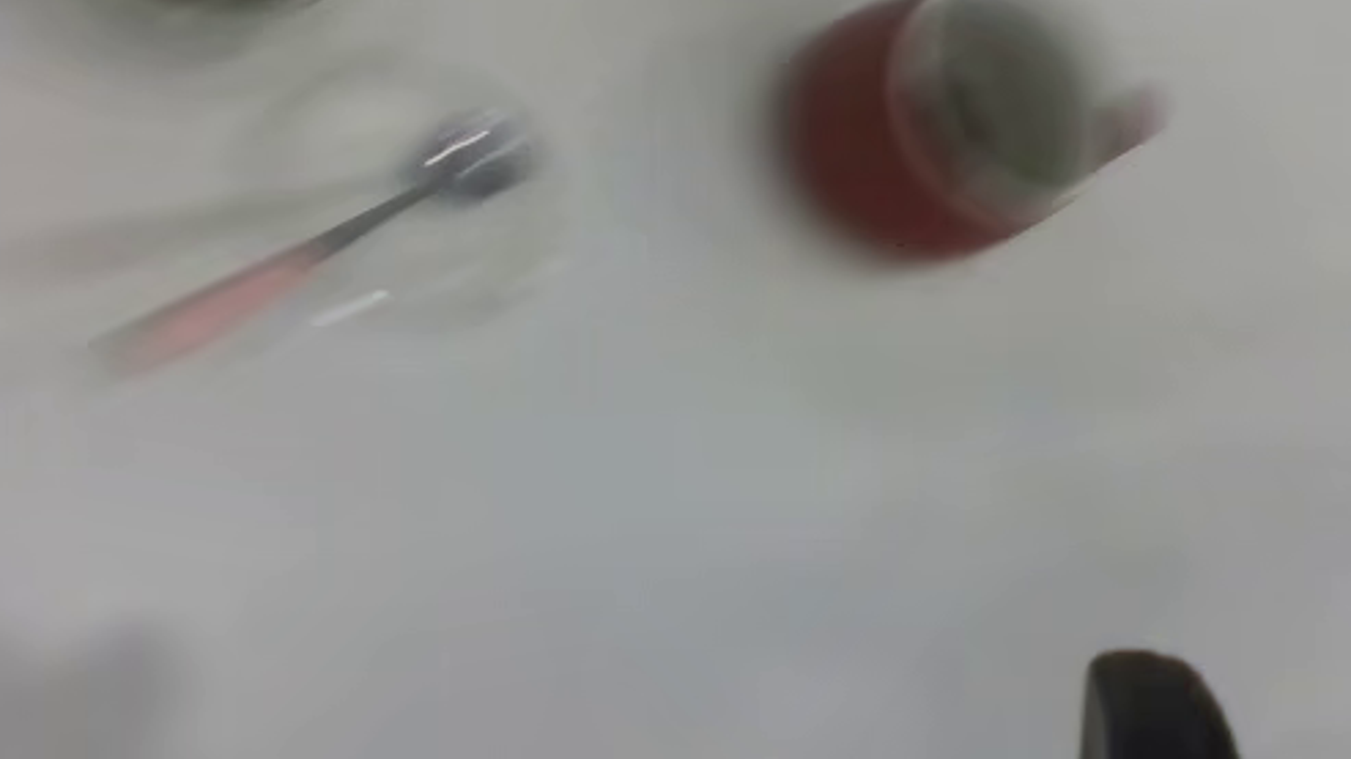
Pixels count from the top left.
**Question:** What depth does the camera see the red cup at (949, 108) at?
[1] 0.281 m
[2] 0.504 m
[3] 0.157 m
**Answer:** 2

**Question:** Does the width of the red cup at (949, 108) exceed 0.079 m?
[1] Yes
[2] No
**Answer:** 1

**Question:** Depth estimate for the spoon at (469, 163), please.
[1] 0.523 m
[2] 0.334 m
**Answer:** 1

